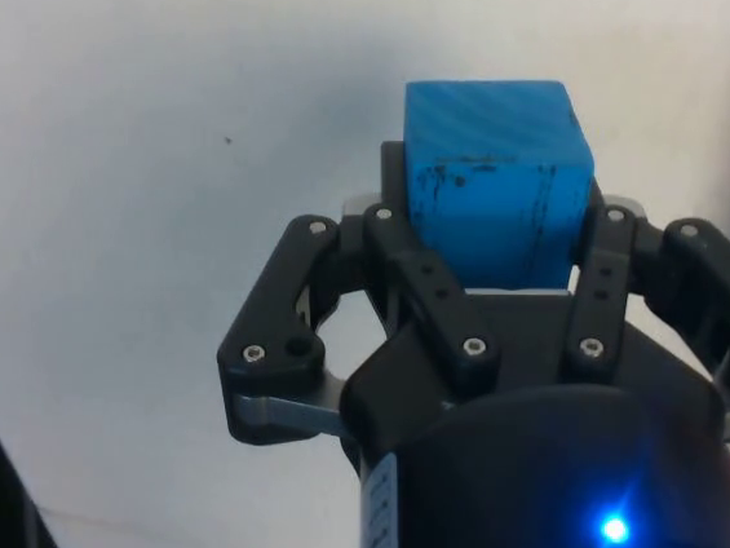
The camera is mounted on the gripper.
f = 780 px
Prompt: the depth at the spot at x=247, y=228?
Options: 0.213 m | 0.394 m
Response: 0.394 m

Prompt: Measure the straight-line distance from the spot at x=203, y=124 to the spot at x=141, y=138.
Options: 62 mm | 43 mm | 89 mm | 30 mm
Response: 30 mm

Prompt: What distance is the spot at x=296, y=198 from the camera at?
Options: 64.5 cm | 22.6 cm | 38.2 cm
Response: 38.2 cm

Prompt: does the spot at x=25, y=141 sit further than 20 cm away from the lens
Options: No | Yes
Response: Yes

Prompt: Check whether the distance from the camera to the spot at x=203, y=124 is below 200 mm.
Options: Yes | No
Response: No

